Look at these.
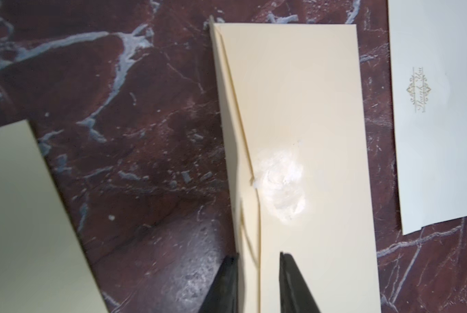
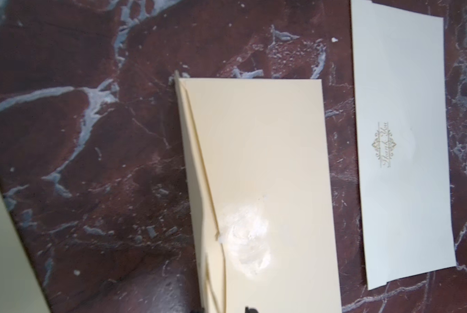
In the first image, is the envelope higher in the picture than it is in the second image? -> Yes
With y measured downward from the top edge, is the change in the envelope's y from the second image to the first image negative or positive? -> Negative
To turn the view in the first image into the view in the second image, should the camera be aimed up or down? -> Up
